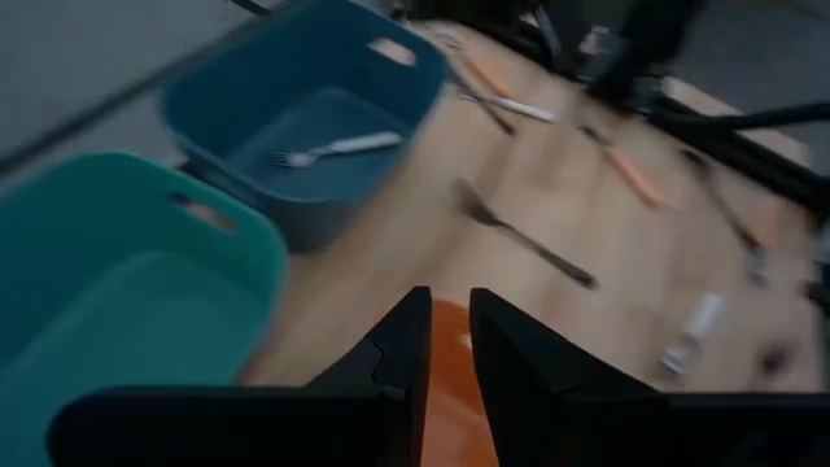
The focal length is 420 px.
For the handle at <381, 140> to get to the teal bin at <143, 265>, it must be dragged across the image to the left.
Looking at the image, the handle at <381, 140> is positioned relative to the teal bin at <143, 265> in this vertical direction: up.
